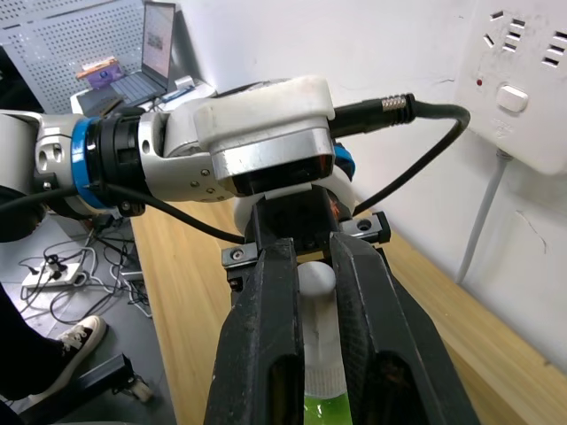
Prompt: Which is further off, the surface at (527, 205) or the surface at (293, 252)?
Response: The more distant is the surface at (527, 205).

Prompt: What's the z-distance of the surface at (238, 338) from the camera (mm)?
Response: Depth: 64 millimeters.

Prompt: Please estimate how far the surface at (527, 205) lies from the cap at pixel (317, 289). Report lengths in mm.
Response: Close to 251 millimeters.

Prompt: Distance from camera: which is greater, the cap at pixel (317, 289) or the surface at (143, 234)?
Response: The surface at (143, 234) is further.

Prompt: Let me know whether the surface at (138, 228) is farther from the camera than 200 millimeters. True or false?
Response: True.

Prompt: Give me the range from the camera to the surface at (206, 289). Report lengths in mm.
Response: The surface at (206, 289) sits about 379 millimeters away.

Prompt: What's the distance from my viewpoint to the surface at (208, 192) (mm)?
Response: That's 223 millimeters.

